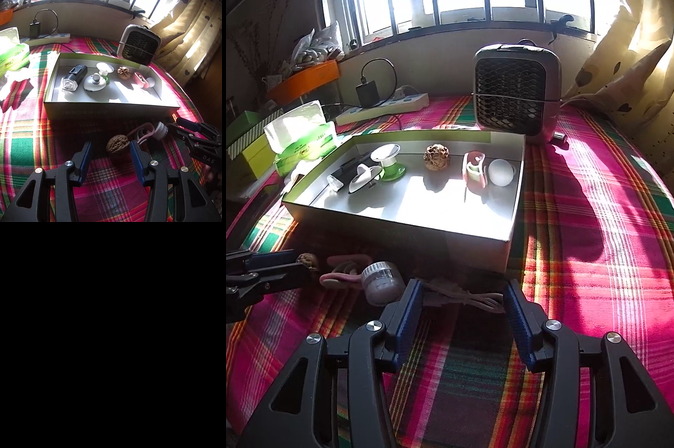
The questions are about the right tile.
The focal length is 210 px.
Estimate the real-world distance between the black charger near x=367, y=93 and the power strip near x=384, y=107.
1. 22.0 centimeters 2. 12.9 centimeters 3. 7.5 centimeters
3
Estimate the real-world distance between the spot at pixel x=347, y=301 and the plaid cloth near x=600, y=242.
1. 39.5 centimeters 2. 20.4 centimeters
2
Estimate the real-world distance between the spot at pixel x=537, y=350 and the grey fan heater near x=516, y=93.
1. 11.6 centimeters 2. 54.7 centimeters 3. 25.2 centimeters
3
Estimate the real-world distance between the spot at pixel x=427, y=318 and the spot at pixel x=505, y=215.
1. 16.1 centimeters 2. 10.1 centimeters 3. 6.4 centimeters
2
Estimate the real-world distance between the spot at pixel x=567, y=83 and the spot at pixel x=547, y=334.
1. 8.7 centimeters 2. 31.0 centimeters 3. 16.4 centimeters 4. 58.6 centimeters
4
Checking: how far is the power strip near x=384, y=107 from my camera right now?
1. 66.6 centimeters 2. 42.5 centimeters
2
